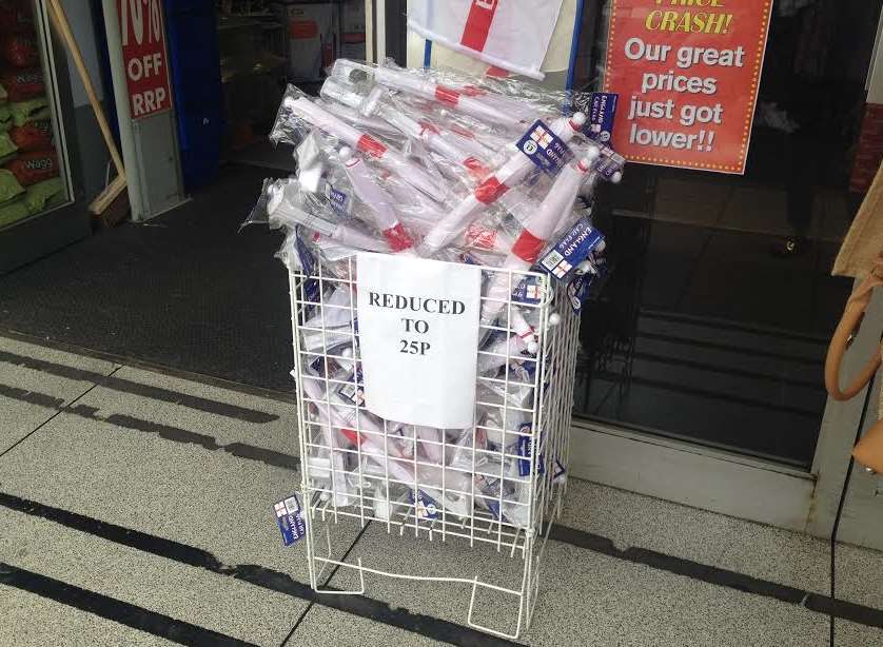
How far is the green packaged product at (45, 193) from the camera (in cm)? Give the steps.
Edge pixels: (25, 202), (65, 185)
True span ≈ 25.0 cm
Apparent span = sqrt((65 - 25)^2 + (202 - 185)^2) = 43 px
Focal length ≈ 840 px
Depth = focal length * true span / apparent span = 840 * 25.0 / 43 = 488.4 cm
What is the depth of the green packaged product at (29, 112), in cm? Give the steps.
Edge pixels: (10, 115), (50, 108)
True span ≈ 22.2 cm
Apparent span = sqrt((50 - 10)^2 + (115 - 108)^2) = 41 px
Depth = focal length * true span / apparent span = 840 * 22.2 / 41 = 454.8 cm
